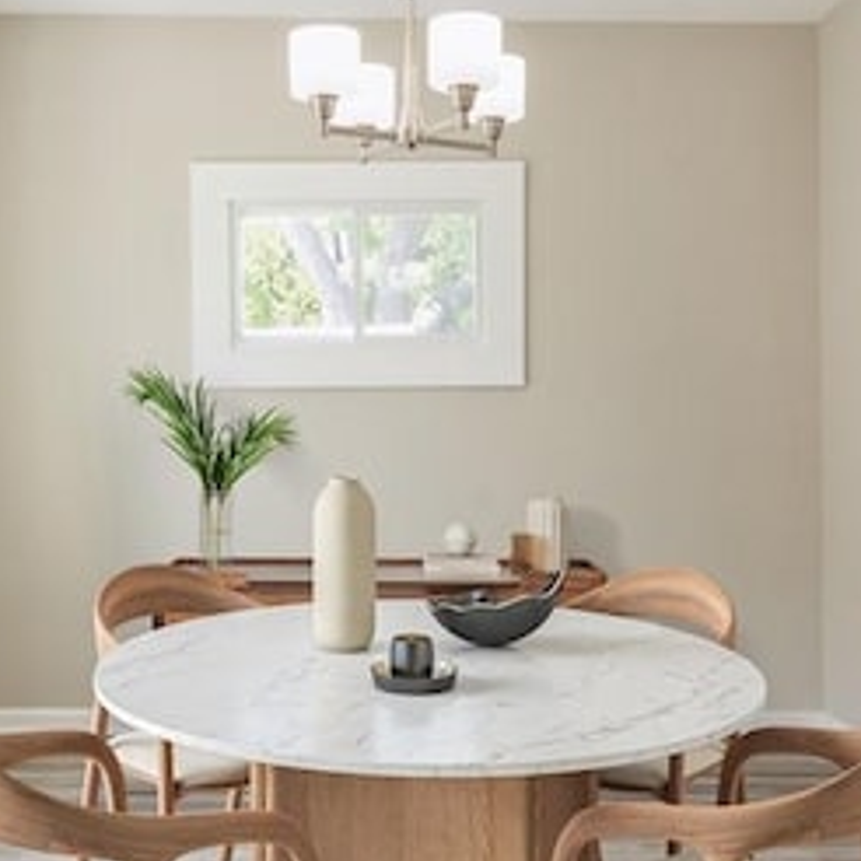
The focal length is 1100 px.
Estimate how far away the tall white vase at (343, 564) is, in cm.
196.8
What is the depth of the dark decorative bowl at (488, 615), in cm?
200.2
